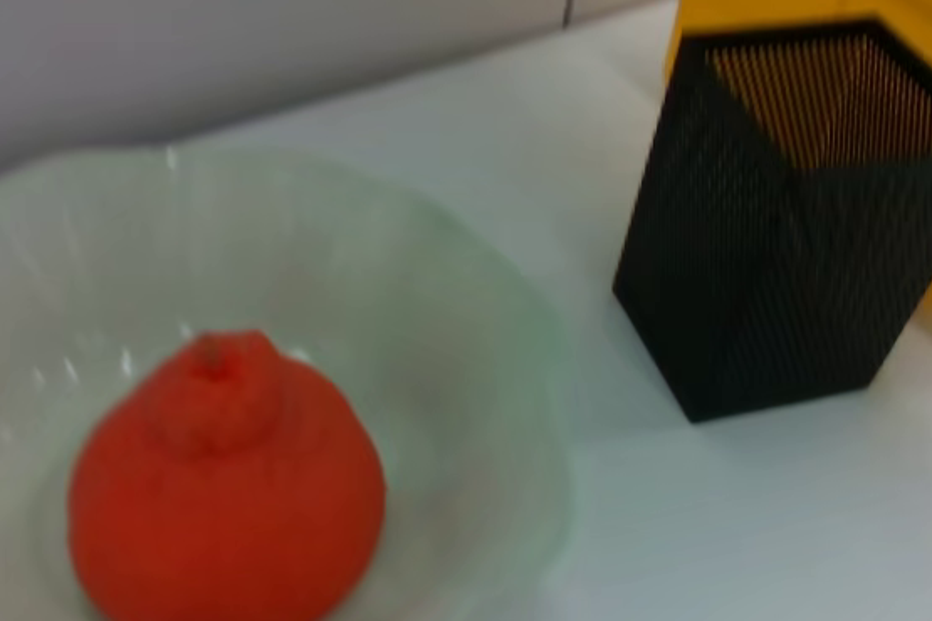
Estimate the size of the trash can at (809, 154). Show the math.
Real size: about 13.3 cm
Edges: (672, 388), (885, 27)
Size in the image = sqrt((885 - 672)^2 + (388 - 27)^2) = 419 px
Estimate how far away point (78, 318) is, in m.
0.326
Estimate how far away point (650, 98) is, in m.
0.476
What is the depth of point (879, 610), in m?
0.303
